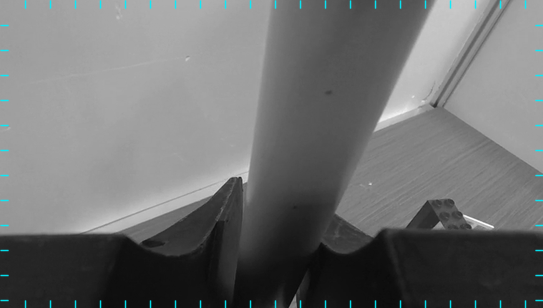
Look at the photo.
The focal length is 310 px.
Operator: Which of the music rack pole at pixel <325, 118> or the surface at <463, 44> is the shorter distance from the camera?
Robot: music rack pole at pixel <325, 118>
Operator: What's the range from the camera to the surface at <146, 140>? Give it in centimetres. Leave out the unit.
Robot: 40.9
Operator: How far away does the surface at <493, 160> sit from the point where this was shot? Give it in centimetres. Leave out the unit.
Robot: 69.0
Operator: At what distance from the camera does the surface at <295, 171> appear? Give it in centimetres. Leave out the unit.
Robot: 5.6
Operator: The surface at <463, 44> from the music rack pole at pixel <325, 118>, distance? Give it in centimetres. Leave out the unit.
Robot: 86.2
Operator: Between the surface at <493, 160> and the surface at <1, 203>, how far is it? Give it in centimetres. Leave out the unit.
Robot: 88.1
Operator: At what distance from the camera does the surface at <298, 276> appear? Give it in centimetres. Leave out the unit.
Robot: 8.4
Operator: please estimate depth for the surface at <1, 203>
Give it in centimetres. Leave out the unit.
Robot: 35.2
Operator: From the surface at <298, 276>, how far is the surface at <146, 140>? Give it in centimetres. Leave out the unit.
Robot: 37.2
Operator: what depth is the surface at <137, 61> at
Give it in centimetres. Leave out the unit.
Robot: 33.6
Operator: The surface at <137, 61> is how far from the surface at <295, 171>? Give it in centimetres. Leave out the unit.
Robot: 33.5
